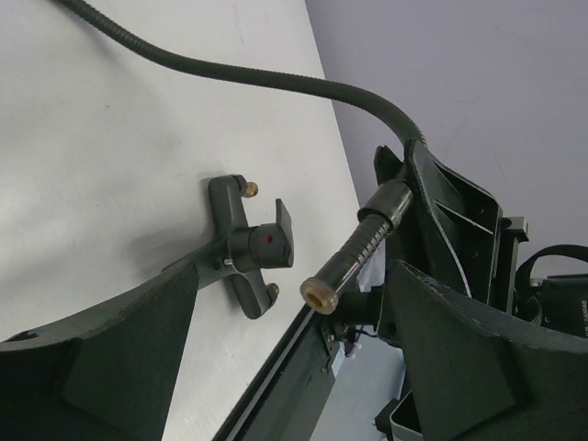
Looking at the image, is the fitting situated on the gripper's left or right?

Hmm, left.

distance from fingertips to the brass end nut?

My estimate: 16 millimetres.

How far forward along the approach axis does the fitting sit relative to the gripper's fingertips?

I'd say 148 millimetres.

